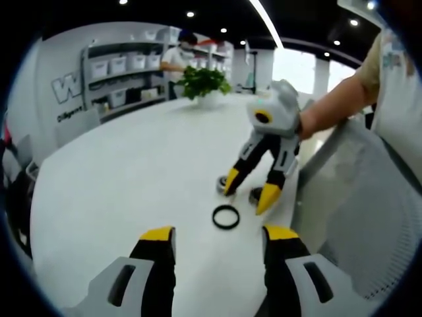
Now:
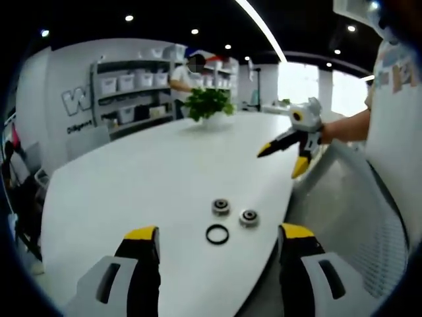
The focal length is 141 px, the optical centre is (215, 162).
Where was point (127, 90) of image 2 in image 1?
[119, 73]
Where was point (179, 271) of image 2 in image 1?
[185, 264]
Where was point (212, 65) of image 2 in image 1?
[206, 48]
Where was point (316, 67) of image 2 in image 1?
[313, 55]
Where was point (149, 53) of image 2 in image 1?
[142, 36]
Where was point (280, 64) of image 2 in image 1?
[276, 50]
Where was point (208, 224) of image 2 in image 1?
[213, 206]
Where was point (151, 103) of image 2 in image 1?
[143, 86]
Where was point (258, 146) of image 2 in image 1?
hidden
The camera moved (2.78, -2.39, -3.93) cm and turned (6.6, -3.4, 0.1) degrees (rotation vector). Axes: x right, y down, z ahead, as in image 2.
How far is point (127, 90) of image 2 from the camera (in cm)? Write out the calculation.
Same point in image 1: (119, 73)
Lens distortion: too large to triangulate
Estimated depth ≈ 162.2 cm
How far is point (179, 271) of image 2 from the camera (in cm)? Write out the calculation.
Same point in image 1: (185, 264)
Lens distortion: too large to triangulate
Estimated depth ≈ 18.0 cm
